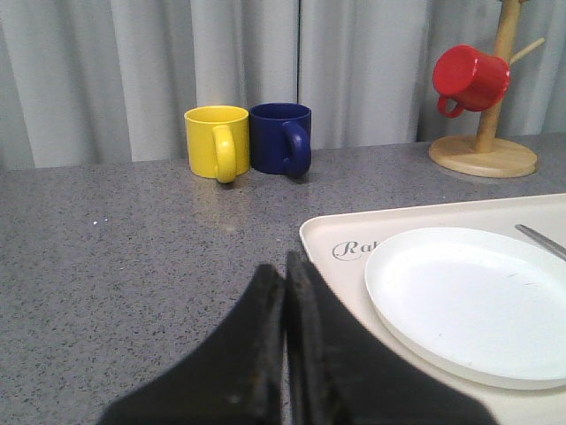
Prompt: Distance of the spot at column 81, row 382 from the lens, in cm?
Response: 29.7 centimetres

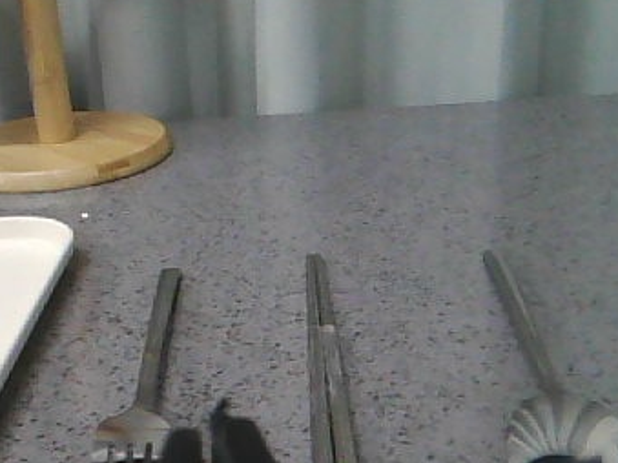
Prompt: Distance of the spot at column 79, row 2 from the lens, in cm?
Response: 62.8 centimetres

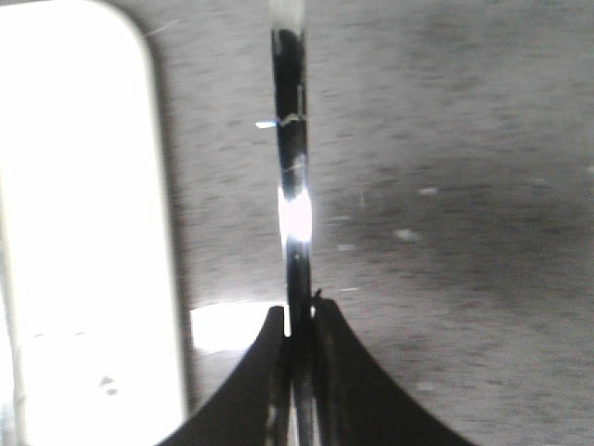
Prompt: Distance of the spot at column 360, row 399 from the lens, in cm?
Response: 7.2 centimetres

